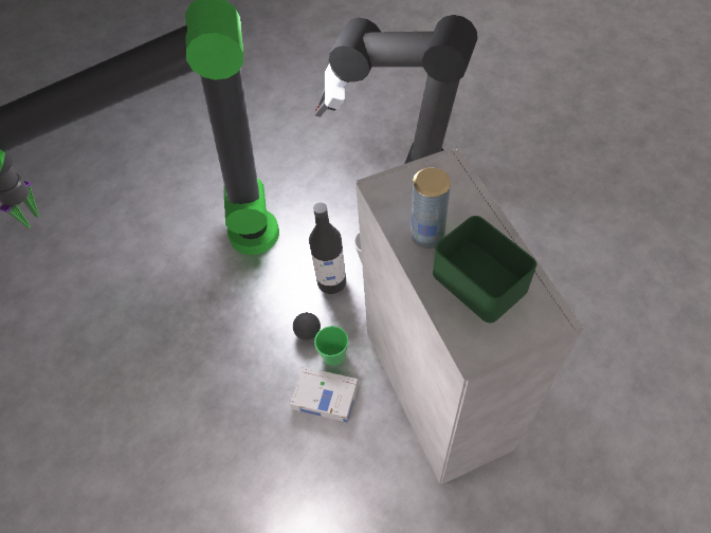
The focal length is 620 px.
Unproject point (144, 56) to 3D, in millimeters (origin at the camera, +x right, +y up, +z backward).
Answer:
(-385, 384, -1164)

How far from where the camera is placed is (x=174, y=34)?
1.158m

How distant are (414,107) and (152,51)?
3.130ft

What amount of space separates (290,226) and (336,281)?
255 mm

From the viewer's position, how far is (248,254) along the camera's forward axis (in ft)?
5.415

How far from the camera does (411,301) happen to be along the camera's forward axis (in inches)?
38.30

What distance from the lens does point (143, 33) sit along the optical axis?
2.188 m

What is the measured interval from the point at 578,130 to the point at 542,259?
49.8cm

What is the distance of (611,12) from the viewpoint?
2.149 m

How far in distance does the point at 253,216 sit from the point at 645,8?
1.622m

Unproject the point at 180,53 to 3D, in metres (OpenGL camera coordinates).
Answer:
(-0.318, 0.388, -1.155)

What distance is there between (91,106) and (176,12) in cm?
120.5

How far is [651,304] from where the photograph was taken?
1.512 m

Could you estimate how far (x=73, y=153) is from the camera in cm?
188.7

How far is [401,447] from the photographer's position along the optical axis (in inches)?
53.33

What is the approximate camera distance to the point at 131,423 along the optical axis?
1.421 meters

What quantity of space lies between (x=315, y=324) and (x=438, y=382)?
21.01 inches

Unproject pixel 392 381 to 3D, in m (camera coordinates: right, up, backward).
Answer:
(0.084, -0.262, -1.415)
